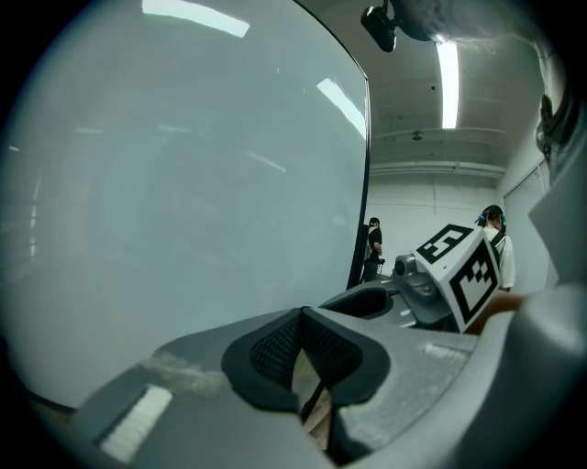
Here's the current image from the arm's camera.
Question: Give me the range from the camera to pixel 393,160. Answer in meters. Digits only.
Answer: 2.069

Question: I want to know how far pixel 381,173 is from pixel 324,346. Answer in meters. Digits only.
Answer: 3.133

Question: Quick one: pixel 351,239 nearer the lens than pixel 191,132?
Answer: No.

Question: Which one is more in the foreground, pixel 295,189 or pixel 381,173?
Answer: pixel 295,189

